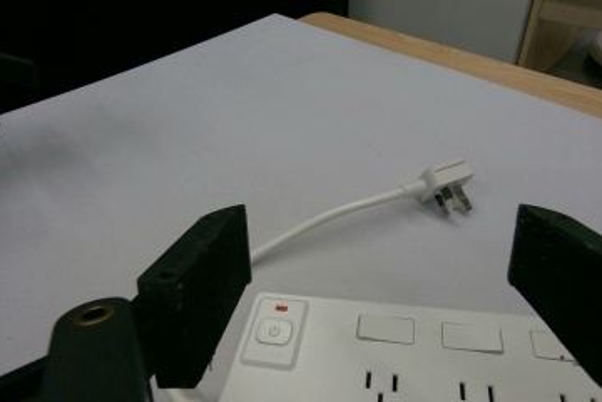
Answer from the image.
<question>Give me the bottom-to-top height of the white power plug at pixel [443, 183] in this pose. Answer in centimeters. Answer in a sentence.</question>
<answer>As it sits, the white power plug at pixel [443, 183] is 3.5 centimetres tall.</answer>
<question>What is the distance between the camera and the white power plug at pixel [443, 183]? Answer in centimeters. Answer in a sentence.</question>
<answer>From the viewpoint of this photo, the white power plug at pixel [443, 183] is 25.7 centimetres away.</answer>
